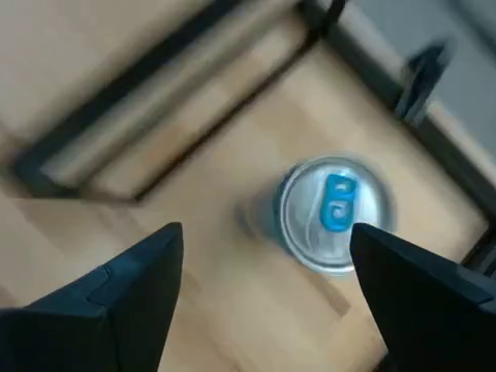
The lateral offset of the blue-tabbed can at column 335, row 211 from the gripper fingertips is 2.8 centimeters to the right.
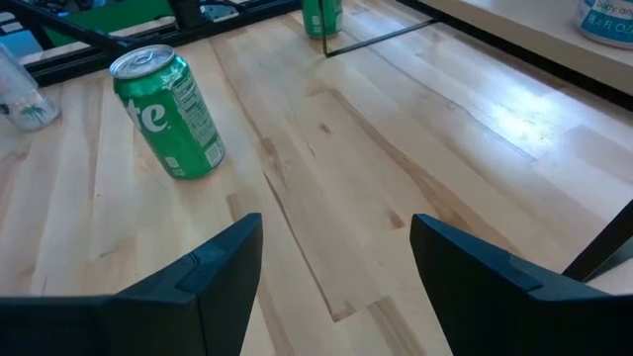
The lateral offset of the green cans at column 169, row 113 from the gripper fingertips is 13.5 centimeters to the left.
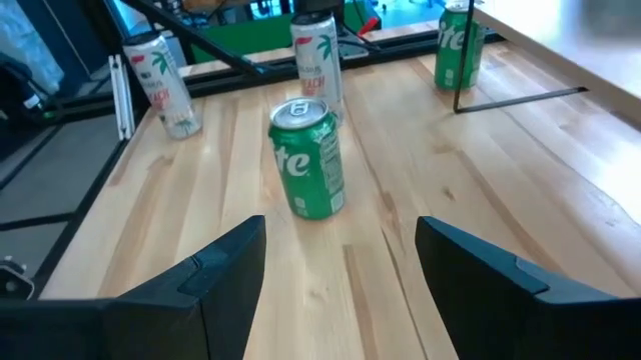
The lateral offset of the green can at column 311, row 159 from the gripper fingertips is 1.8 centimeters to the left.
